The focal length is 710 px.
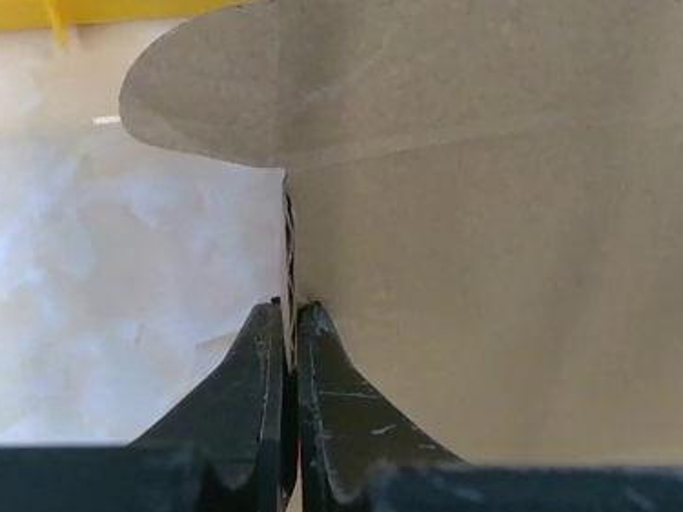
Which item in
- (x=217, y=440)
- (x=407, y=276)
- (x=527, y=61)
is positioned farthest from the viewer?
(x=407, y=276)

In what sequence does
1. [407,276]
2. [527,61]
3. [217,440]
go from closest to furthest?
[217,440], [527,61], [407,276]

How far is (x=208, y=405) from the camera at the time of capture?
0.093 m

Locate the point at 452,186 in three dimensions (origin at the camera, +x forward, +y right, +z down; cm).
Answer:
(14.8, 2.3, -1.4)

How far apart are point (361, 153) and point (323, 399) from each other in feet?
0.187

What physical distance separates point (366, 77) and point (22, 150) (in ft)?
0.453

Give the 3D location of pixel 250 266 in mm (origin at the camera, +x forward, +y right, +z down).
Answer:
(232, -30, 3)

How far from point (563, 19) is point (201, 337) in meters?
0.144

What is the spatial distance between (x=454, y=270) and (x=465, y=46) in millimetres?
50

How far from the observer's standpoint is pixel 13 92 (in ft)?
0.719

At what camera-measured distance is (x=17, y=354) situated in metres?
0.211

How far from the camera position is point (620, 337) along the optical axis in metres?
0.181

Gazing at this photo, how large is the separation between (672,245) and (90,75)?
0.178 m

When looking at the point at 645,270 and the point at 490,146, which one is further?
the point at 645,270

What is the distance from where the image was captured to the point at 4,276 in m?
0.212

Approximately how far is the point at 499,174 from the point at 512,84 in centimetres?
1.9

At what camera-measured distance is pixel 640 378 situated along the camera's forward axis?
0.191 metres

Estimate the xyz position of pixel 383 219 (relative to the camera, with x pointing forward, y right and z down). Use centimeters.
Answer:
(14.7, 0.8, -0.8)

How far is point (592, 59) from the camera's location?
0.139 metres

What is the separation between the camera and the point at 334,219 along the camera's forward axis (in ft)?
0.468

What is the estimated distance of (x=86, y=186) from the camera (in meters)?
0.222

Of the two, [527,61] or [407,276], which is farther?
[407,276]
